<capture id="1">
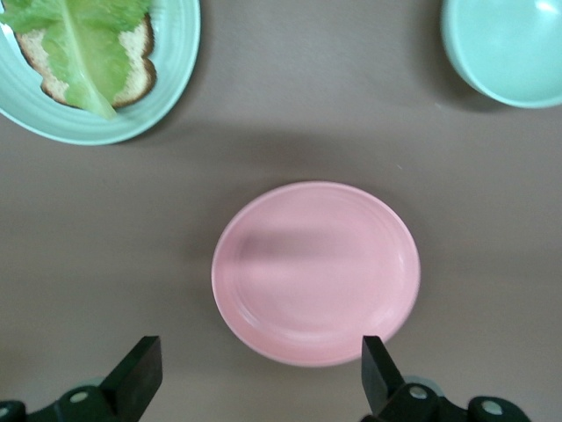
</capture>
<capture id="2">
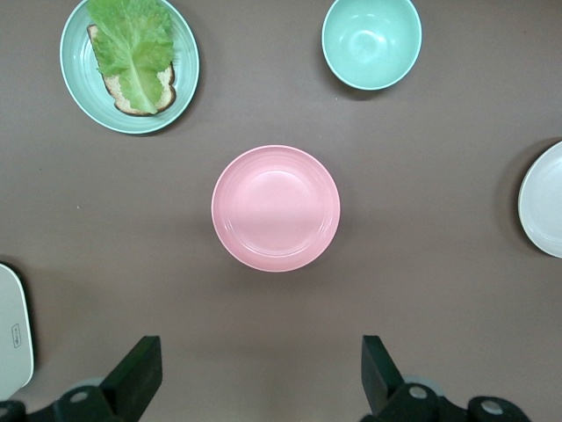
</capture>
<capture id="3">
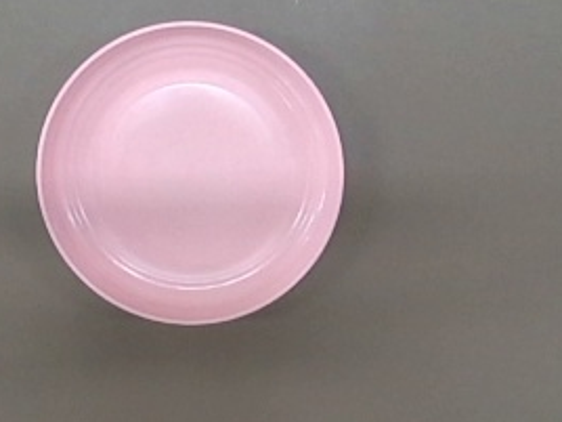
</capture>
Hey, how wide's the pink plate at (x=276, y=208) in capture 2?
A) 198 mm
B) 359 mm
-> A
